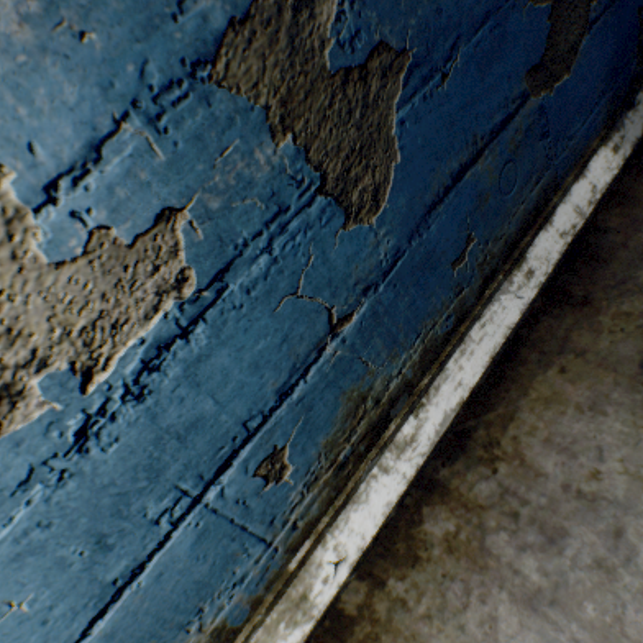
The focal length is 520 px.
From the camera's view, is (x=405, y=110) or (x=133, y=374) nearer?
(x=133, y=374)

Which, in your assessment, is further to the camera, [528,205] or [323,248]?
[528,205]

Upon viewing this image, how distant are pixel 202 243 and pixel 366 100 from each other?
0.49 meters

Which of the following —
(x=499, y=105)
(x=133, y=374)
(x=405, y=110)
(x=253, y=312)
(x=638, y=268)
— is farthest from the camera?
(x=638, y=268)

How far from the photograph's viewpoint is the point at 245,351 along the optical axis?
45.8 inches

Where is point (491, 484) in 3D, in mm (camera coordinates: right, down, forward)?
(516, 489, 1528)

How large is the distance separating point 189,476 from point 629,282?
1532mm

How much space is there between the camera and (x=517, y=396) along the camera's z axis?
1657 millimetres

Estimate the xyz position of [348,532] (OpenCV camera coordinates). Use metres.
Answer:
(0.09, 0.61, 1.55)

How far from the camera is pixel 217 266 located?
41.5 inches

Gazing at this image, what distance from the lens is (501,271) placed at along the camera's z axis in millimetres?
1787

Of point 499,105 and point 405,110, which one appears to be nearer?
point 405,110

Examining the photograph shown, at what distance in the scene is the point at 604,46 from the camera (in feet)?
5.92

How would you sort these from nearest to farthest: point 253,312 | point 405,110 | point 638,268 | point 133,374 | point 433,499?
point 133,374 → point 253,312 → point 405,110 → point 433,499 → point 638,268

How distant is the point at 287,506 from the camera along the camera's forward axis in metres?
1.42

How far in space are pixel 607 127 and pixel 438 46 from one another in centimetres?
117

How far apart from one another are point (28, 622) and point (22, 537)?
18 cm

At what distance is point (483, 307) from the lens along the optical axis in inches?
68.7

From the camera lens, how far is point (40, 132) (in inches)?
31.7

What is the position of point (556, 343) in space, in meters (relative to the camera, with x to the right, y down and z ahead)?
(0.81, 0.08, 1.70)

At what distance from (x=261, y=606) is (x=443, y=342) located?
914mm

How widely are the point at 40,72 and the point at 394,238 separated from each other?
831mm

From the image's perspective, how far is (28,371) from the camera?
90 centimetres
